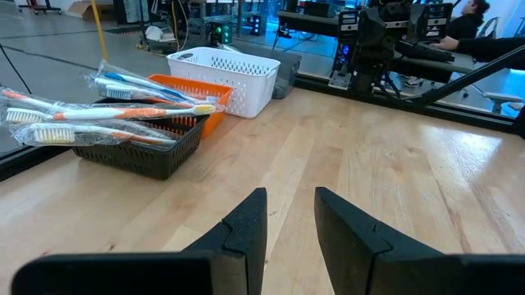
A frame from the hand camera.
I need to know which of the orange bin at (190,86) and the toothbrush at (102,113) is closer to the gripper fingertips.
The nearer one: the toothbrush.
